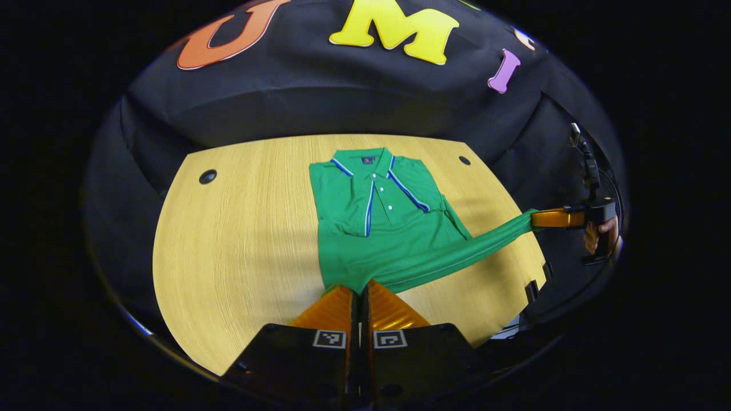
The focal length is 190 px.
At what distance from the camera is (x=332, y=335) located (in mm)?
64

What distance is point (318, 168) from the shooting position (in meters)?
0.41

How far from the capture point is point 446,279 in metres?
0.28

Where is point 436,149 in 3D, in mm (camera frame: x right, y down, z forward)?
(264, -245, 595)

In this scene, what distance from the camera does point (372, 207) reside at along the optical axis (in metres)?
0.36

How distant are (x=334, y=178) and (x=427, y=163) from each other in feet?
0.96

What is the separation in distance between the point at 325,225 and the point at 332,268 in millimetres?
88

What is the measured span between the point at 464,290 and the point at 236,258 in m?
0.41

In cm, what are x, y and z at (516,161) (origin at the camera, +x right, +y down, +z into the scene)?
(80.9, -28.4, 68.1)

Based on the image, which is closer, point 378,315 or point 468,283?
point 378,315

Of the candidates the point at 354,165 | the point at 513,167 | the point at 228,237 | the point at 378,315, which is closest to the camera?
the point at 378,315

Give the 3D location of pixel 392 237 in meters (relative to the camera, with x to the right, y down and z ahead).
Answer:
(0.052, 0.061, 0.325)

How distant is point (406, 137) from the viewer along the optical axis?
603 millimetres

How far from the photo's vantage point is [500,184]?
1.814 ft

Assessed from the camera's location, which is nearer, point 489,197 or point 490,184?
point 489,197

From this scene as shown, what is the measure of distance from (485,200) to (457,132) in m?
0.39

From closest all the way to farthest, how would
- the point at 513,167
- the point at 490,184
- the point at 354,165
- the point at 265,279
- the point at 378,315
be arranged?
the point at 378,315 < the point at 265,279 < the point at 354,165 < the point at 490,184 < the point at 513,167

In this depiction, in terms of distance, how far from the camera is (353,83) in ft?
1.22

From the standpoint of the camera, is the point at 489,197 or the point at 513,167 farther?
the point at 513,167

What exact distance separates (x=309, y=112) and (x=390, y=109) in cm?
24.6

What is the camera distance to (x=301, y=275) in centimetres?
25.1

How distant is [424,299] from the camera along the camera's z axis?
0.26 meters

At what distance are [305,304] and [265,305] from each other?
0.209 ft
